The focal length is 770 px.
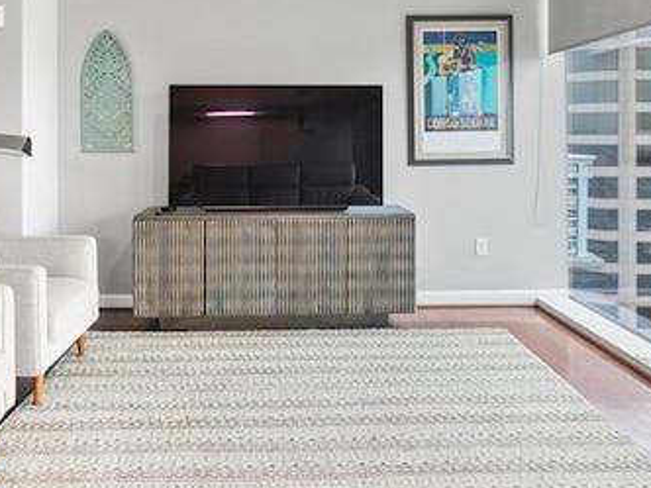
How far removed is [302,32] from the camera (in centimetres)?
496

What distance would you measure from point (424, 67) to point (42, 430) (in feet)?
10.7

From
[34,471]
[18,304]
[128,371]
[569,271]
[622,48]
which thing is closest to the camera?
[34,471]

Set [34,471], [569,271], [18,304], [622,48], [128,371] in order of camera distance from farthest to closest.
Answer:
[569,271] > [622,48] > [128,371] > [18,304] > [34,471]

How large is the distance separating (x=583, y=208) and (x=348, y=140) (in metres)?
1.61

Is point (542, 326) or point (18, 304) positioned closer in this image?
point (18, 304)

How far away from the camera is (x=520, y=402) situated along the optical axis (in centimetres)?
335

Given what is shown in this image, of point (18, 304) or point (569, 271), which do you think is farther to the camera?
point (569, 271)

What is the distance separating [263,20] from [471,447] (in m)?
3.16

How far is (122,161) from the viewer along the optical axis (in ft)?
16.2

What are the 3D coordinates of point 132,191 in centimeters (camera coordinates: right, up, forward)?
(-126, 35, 498)

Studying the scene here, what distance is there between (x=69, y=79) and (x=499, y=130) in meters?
2.83

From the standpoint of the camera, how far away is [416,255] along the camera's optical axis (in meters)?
5.02

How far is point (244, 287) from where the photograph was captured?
4.51 m

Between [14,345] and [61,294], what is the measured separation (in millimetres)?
642

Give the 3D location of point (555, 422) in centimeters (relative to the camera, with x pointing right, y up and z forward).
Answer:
(90, -69, 313)

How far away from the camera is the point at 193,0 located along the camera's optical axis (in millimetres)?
4886

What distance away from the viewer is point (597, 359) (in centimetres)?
413

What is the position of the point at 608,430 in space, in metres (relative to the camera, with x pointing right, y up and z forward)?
(1.08, -0.70, 3.07)

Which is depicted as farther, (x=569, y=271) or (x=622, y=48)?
(x=569, y=271)

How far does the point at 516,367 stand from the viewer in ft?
12.7

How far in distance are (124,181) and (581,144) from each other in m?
2.97

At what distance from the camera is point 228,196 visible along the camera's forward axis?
4.81 metres
